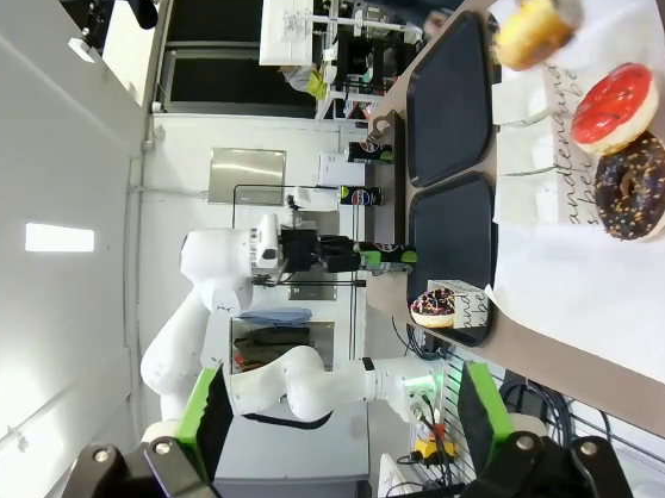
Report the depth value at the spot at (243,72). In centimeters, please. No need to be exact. 425 centimeters
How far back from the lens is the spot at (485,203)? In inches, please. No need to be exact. 24 inches
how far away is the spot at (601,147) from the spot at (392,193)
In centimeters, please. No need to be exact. 77 centimeters
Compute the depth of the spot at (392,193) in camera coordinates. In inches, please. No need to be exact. 42 inches
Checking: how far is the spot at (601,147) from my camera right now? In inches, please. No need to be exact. 12 inches
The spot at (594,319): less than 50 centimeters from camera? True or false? True
